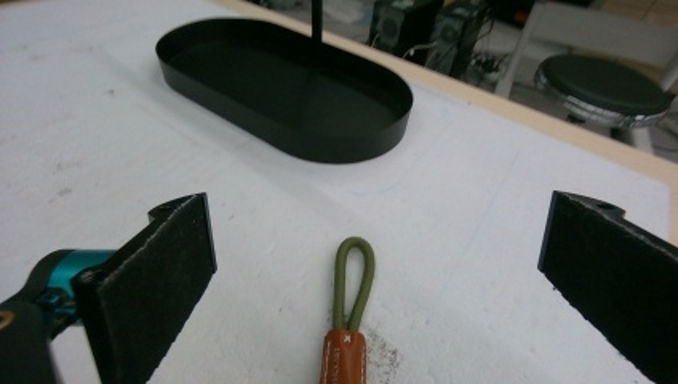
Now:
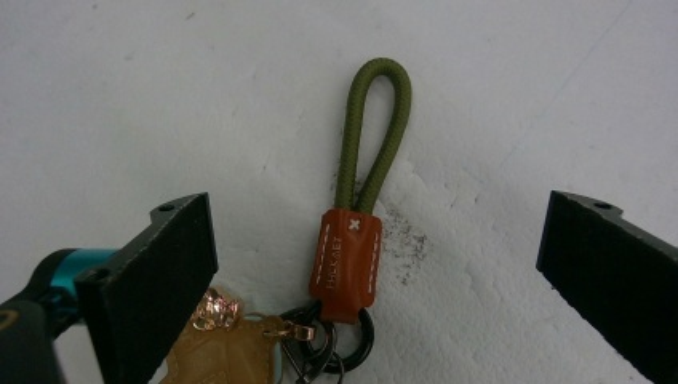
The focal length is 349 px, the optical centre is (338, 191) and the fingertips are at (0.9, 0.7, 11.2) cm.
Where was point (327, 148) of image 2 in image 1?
[323, 293]
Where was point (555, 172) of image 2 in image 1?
[473, 300]
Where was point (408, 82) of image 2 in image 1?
[371, 249]
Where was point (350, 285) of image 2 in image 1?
[349, 382]
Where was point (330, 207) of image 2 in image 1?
[329, 330]
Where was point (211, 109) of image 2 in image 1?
[244, 273]
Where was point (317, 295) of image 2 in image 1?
out of view
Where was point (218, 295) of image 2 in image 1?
out of view
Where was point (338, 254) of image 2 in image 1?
[337, 360]
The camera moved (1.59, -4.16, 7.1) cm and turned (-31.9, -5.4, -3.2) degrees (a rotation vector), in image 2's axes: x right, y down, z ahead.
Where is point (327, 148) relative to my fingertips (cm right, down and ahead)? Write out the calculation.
In image 1: (323, 293)
Lens distortion: small
Corrected for the turn = (323, 293) rotated by (31.9, 5.4, 3.2) degrees = (357, 93)
Disparity in y = 93 − 148 = -55 px
Pixels from centre = 93 − 191 = -98 px
Depth = (focal length × move down − pixels from centre × move ahead) ÷ disparity = (349 × (-4.16) − (-98) × 7.1) ÷ (-55) = (-1451.84 − (-695.8)) ÷ (-55) = -756.04 ÷ (-55) = 13.7 cm
Right of the camera = (x − centre x) × depth ÷ focal length = (327 − 338) × 13.7 ÷ 349 = -0.4 cm
Down from the camera = (y − centre y) × depth ÷ focal length = (148 − 191) × 13.7 ÷ 349 = -1.7 cm
From the fingertips = (right, down, depth) − fingertips = (-0.4, -1.7, 13.7) − (0.9, 0.7, 11.2) = (-1.3, -2.4, 2.5) cm
Between the fingers? no
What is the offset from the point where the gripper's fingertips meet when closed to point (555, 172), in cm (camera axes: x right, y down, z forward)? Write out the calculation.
In image 1: (473, 300)
Lens distortion: small
Corrected for the turn = (473, 300) rotated by (31.9, 5.4, 3.2) degrees = (509, 109)
Disparity in y = 109 − 172 = -63 px
Pixels from centre = 109 − 191 = -82 px
Depth = (focal length × move down − pixels from centre × move ahead) ÷ disparity = (349 × (-4.16) − (-82) × 7.1) ÷ (-63) = (-1451.84 − (-582.2)) ÷ (-63) = -869.64 ÷ (-63) = 13.8 cm
Right of the camera = (x − centre x) × depth ÷ focal length = (555 − 338) × 13.8 ÷ 349 = 8.6 cm
Down from the camera = (y − centre y) × depth ÷ focal length = (172 − 191) × 13.8 ÷ 349 = -0.8 cm
From the fingertips = (right, down, depth) − fingertips = (8.6, -0.8, 13.8) − (0.9, 0.7, 11.2) = (7.7, -1.5, 2.6) cm
Between the fingers? no
